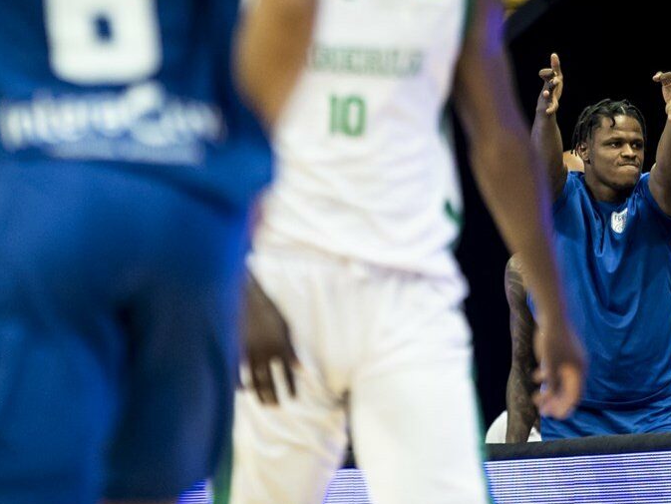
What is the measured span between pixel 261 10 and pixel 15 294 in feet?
1.64

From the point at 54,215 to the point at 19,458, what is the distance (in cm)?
26

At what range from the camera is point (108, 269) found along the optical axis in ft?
11.3

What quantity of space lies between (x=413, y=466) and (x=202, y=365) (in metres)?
2.51

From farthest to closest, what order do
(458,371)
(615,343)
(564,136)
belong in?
1. (564,136)
2. (615,343)
3. (458,371)

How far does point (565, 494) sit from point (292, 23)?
5791 mm

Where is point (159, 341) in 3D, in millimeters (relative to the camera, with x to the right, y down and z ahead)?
(-195, 99, 3583)

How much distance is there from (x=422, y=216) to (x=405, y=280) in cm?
15

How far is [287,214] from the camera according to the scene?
6579 mm

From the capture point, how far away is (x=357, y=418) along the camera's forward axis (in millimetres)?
6398

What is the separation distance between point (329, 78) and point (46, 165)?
3071mm

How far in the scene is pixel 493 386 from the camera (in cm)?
1885

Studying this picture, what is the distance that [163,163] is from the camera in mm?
3550

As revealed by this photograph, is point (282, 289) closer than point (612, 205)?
Yes

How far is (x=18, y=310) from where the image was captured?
11.2 ft

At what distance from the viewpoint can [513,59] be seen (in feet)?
60.8

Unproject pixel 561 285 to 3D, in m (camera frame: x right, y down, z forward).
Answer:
(0.44, 0.07, 6.35)

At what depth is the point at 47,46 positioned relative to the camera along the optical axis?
11.7 ft

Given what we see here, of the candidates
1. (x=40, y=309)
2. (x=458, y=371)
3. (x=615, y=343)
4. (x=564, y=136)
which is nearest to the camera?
(x=40, y=309)

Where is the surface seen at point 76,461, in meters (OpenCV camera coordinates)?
(-0.27, 0.22, 3.42)

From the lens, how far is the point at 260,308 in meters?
6.23

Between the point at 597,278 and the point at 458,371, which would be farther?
the point at 597,278
